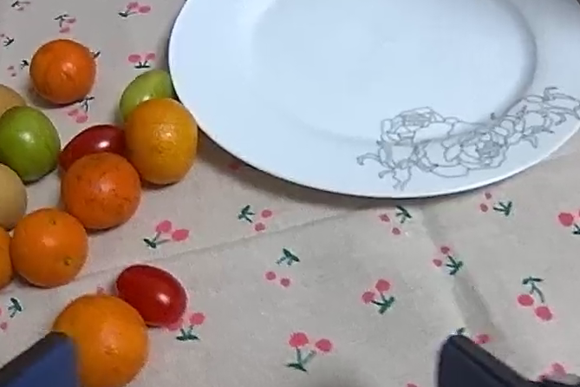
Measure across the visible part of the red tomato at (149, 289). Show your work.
Actual size ≈ 2.7 cm
Edge pixels: (127, 268), (181, 320)
Apparent size = √((181 − 127)² + (320 − 268)²) = 75 px
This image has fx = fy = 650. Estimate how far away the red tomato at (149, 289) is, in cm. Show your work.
Depth = focal length × actual size ÷ apparent size = 650 × 2.7 ÷ 75 = 23.4 cm
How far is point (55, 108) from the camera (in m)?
0.312
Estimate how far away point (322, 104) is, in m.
0.283
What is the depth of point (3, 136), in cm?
26.7
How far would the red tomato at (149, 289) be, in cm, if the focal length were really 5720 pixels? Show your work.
Depth = focal length × actual size ÷ apparent size = 5720 × 2.7 ÷ 75 = 205.9 cm
